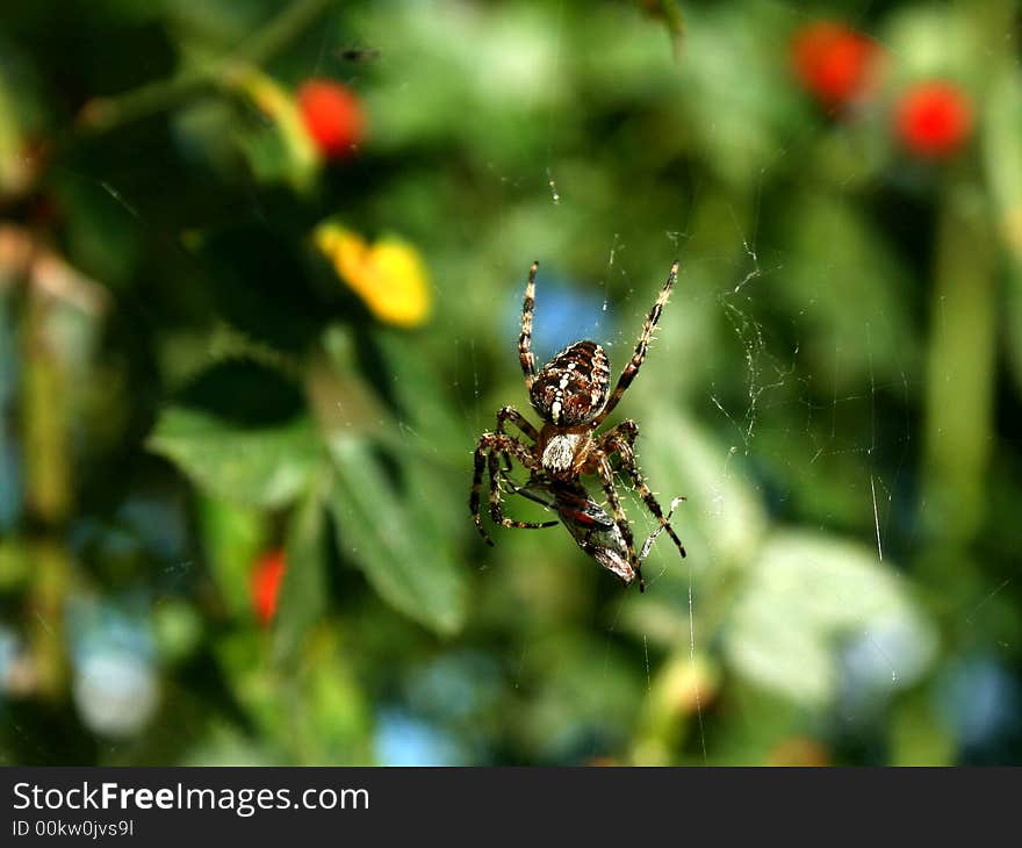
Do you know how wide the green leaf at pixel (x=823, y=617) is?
31 millimeters.
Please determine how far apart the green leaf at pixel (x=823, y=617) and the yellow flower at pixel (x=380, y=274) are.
86 millimeters.
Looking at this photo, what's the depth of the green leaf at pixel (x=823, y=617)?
274 millimeters.
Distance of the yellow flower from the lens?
261 millimeters.
